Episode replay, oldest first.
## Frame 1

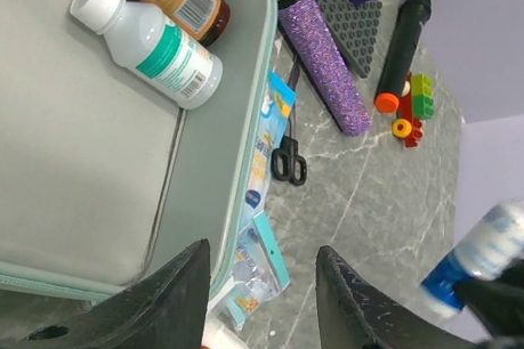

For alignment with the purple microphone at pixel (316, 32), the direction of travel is right.
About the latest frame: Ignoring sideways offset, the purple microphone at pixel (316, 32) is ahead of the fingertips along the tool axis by 0.347 metres.
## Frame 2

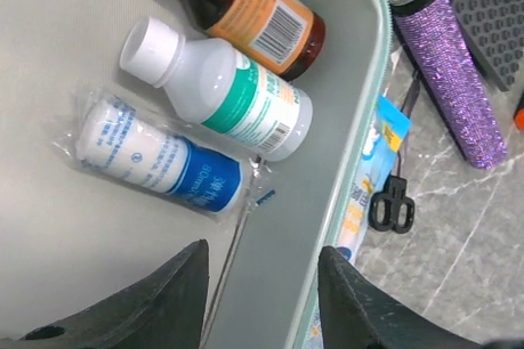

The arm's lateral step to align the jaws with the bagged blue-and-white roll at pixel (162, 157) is 0.052 metres left.
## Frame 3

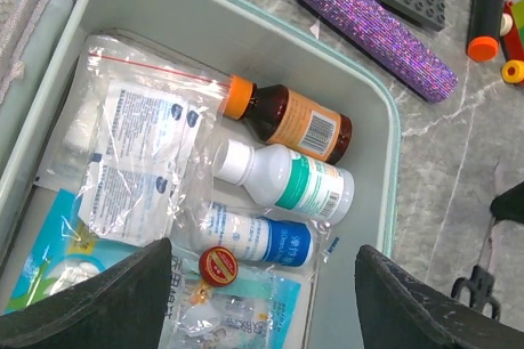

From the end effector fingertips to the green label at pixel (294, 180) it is 0.164 metres.
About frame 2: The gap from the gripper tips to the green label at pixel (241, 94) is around 0.103 metres.
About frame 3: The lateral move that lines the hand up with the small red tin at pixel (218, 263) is 0.034 metres left.
